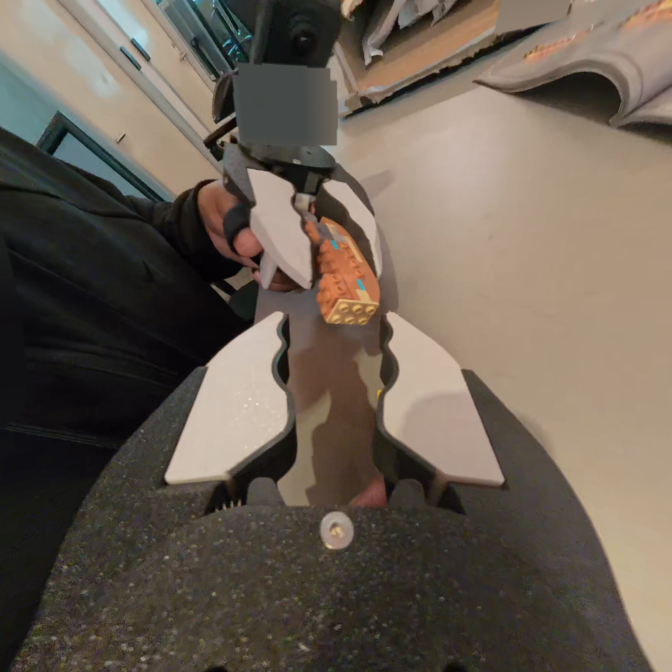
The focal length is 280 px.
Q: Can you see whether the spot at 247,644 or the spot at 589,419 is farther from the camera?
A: the spot at 589,419
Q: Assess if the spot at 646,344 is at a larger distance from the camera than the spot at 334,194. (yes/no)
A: no
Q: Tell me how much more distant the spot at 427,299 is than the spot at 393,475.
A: 0.126 m
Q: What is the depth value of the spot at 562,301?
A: 0.155 m
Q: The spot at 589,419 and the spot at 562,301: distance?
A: 0.064 m
